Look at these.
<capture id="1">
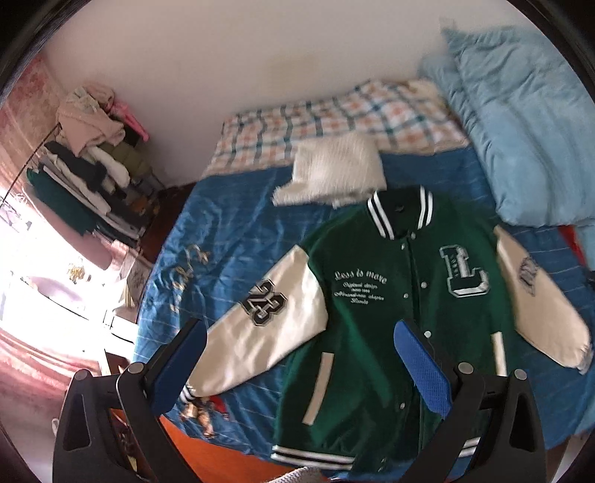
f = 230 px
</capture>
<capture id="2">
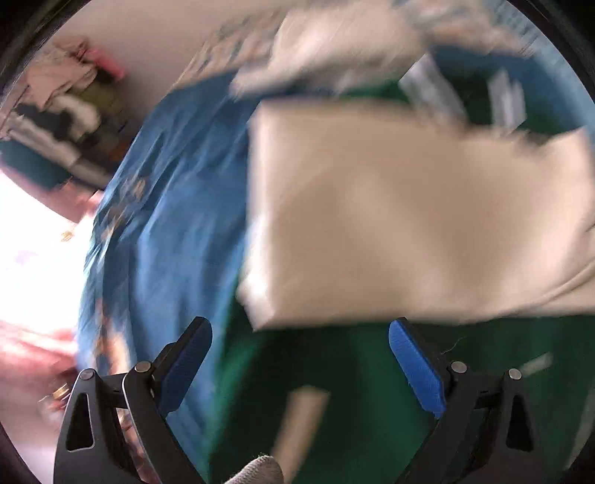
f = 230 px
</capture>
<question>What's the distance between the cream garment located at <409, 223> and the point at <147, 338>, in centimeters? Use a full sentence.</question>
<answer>Measured point to point, the cream garment located at <409, 223> and the point at <147, 338> are 36.6 centimeters apart.</answer>
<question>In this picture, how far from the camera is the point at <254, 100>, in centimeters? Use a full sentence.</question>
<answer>The estimated depth of the point at <254, 100> from the camera is 36.4 centimeters.</answer>
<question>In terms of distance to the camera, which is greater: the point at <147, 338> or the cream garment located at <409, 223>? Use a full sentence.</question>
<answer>Seen from the camera, of the point at <147, 338> and the cream garment located at <409, 223> the further one is the point at <147, 338>.</answer>
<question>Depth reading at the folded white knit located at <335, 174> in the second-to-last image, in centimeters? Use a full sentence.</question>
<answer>The folded white knit located at <335, 174> in the second-to-last image lies at roughly 59.4 centimeters from the camera.</answer>
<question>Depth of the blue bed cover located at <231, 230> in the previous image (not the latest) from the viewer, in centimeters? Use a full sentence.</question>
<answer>The blue bed cover located at <231, 230> in the previous image (not the latest) has a depth from the camera of 68.5 centimeters.</answer>
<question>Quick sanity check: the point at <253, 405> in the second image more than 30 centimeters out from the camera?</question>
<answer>No</answer>
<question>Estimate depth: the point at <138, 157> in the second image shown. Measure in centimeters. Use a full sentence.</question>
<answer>The depth at the point at <138, 157> in the second image shown is 44.3 centimeters.</answer>
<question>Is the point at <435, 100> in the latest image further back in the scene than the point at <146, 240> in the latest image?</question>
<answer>No</answer>
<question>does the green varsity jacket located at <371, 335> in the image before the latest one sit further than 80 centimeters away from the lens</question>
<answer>No</answer>
